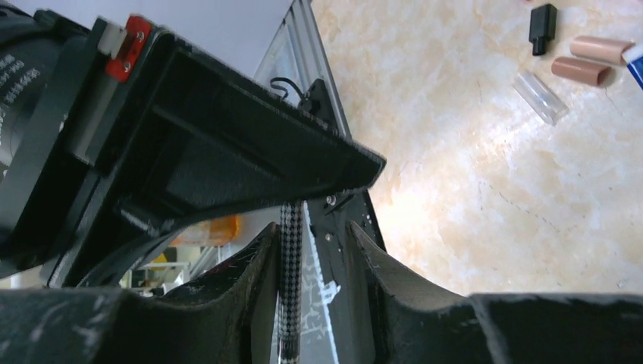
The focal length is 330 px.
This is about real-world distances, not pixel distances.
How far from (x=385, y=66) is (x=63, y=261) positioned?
0.354 metres

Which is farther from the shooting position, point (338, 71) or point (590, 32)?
point (338, 71)

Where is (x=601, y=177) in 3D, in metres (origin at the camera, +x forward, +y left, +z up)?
(0.203, -0.176, 0.004)

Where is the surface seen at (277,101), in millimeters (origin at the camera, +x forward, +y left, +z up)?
(113, 15, 29)

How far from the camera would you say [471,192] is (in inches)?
10.92

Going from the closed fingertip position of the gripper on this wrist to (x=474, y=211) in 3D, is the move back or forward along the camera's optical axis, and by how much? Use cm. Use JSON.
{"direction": "forward", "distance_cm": 12.5}

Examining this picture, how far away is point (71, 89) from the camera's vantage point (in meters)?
0.097

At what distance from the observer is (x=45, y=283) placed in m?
0.112

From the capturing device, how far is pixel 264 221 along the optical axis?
61.9 centimetres

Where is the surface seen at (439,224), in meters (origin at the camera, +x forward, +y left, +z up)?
(0.302, -0.109, -0.037)

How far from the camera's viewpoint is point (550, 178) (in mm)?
227

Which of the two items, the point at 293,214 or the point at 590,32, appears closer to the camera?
the point at 293,214

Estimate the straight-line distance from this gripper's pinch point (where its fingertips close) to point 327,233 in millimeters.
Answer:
295

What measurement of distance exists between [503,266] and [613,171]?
0.316ft

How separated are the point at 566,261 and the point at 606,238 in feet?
0.090

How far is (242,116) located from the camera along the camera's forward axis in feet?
0.379

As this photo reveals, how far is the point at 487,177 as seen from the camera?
26.6 centimetres

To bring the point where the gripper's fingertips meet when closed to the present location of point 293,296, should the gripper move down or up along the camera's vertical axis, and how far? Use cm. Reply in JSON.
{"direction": "down", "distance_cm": 2.3}

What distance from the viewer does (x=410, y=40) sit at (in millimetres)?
351

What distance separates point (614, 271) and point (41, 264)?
28.6 cm

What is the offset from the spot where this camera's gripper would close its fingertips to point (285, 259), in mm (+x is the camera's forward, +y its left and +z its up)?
(-24, 10, -8)

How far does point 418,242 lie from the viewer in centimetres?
32.0

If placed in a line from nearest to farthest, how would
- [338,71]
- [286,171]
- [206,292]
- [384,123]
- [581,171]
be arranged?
[206,292], [286,171], [581,171], [384,123], [338,71]

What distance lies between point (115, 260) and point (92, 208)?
1.9cm

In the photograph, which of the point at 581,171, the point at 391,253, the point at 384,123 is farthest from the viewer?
the point at 384,123

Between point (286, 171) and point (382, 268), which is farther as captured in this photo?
point (286, 171)

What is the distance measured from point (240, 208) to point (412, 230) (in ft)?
0.806
